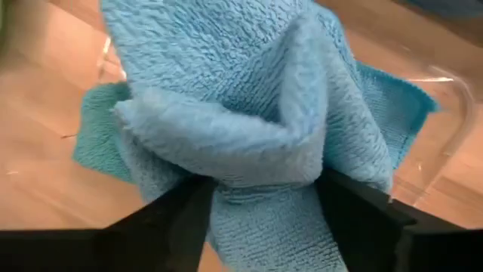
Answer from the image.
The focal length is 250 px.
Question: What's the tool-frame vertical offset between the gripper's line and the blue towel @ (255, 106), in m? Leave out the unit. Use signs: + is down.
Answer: -0.034

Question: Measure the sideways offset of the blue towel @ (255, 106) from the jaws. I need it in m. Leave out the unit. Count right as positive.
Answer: -0.007

